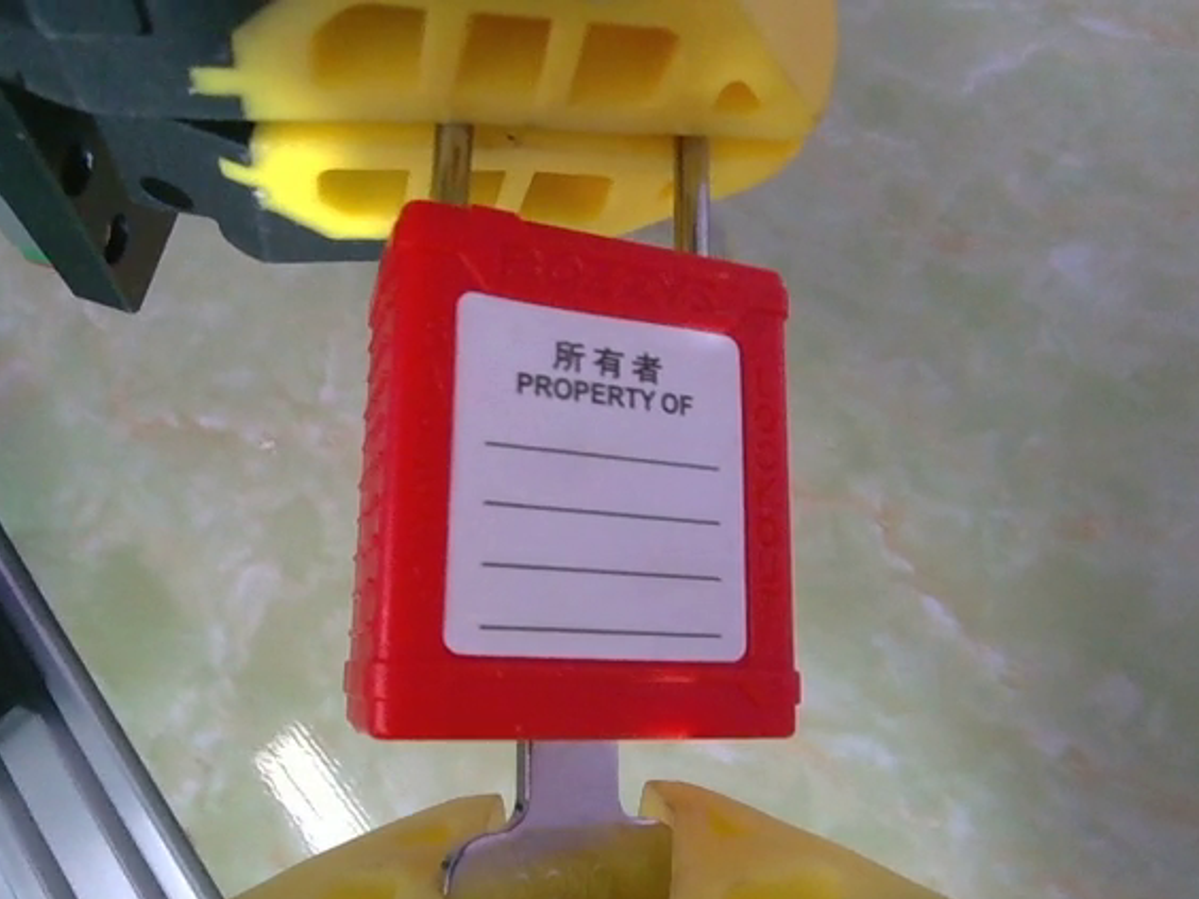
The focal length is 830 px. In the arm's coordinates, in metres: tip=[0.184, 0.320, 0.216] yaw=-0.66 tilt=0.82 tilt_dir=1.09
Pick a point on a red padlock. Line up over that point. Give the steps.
Red padlock: pixel (575, 564)
Spot straight below the gripper: (569, 835)
Error right in the picture: about 0.007 m
Error up in the picture: about 0.022 m
Picture right, in the arm's axes = (cos(yaw), sin(yaw)) = (cos(-0.66), sin(-0.66)) = (0.790, -0.613)
Picture up, in the arm's axes = (-sin(yaw), cos(yaw)) = (0.613, 0.790)
Move = error right * picture right + error up * picture up = 0.007 * (0.790, -0.613) + 0.022 * (0.613, 0.790) = (0.019, 0.013) m
Target = tip + move = (0.184, 0.320) + (0.019, 0.013) = (0.203, 0.333) m
Distance to move = sqrt(0.019^2 + 0.013^2) = 0.023 m
Lined up before the move (within 0.02 m)? 0.023 >= 0.02, so no
